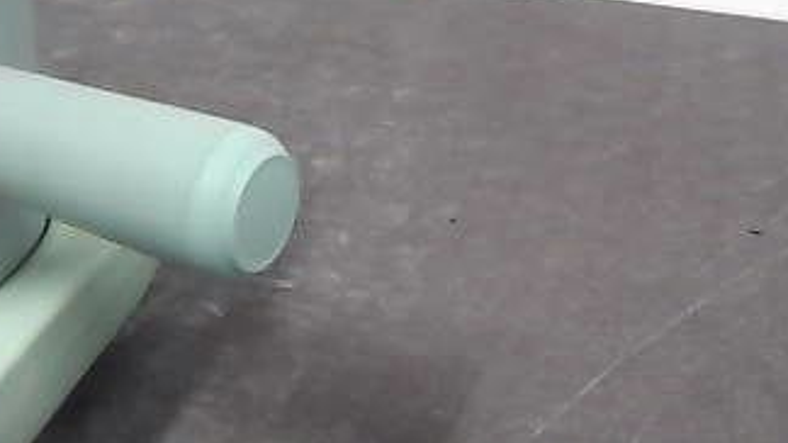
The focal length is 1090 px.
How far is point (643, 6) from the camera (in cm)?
71.7
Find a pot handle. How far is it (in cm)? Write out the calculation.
Pixel: (96, 159)
Edges: (73, 226), (108, 94)
Span in pixels = sqrt((108 - 73)**2 + (226 - 94)**2) = 137 px
Physical span ~ 2.8 cm
Depth = focal length * physical span / span in pixels = 1090 * 2.8 / 137 = 22.3 cm
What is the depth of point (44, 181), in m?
0.221
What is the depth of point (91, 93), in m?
0.231
